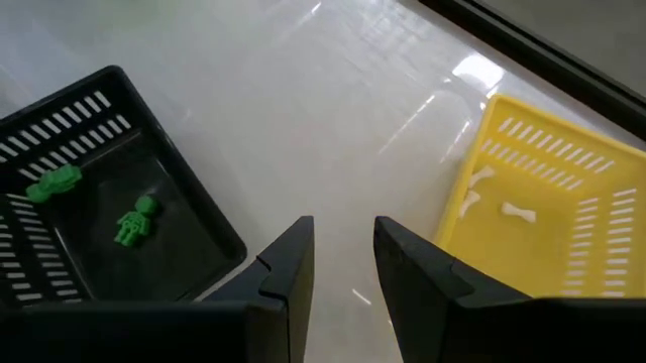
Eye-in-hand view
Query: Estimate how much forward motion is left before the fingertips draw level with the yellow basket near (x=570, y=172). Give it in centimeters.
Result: 12.4 centimeters
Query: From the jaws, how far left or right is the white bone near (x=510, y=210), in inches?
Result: right by 5.0 inches
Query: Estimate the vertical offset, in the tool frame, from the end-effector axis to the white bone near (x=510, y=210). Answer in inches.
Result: down by 2.0 inches
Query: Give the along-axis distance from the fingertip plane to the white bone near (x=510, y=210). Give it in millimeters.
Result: 120 millimeters
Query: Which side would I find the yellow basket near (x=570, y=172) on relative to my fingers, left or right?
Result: right
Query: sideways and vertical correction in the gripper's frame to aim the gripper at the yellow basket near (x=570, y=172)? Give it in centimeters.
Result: right by 16.8 centimeters and down by 2.2 centimeters
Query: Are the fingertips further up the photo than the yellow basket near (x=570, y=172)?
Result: no
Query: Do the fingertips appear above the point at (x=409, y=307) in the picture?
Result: yes
